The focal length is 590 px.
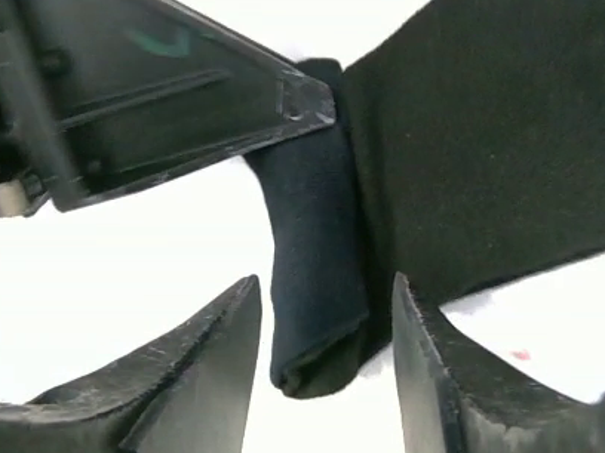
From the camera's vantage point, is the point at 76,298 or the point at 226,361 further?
the point at 76,298

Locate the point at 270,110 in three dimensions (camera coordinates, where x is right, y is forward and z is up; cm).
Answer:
(-1.0, 18.1, 3.6)

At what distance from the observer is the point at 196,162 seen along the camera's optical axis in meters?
0.176

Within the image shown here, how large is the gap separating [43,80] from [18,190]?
29 millimetres

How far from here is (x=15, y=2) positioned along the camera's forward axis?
5.68 inches

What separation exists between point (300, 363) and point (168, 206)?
0.111 metres

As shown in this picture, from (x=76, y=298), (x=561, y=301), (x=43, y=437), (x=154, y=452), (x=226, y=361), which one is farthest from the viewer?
(x=76, y=298)

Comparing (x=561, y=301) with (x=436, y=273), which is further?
(x=436, y=273)

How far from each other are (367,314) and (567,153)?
0.257 feet

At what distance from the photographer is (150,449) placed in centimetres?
7.2

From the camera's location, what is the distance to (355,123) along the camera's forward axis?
0.192m

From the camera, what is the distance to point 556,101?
0.501 feet

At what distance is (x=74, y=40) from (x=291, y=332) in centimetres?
10.4

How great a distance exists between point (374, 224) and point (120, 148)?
81 mm

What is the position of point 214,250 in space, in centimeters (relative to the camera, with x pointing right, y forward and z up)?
(-3.6, 24.7, -1.0)

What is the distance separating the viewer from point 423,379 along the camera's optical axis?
9.1 centimetres

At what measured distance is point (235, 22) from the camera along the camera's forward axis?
235 mm

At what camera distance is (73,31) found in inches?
6.11

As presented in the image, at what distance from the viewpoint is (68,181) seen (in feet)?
0.531

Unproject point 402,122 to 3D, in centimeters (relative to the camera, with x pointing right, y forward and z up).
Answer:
(3.2, 18.4, 3.3)

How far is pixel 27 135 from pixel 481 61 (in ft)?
0.413

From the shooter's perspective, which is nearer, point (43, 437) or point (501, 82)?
point (43, 437)

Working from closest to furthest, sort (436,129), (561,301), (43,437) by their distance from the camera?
(43,437) < (561,301) < (436,129)
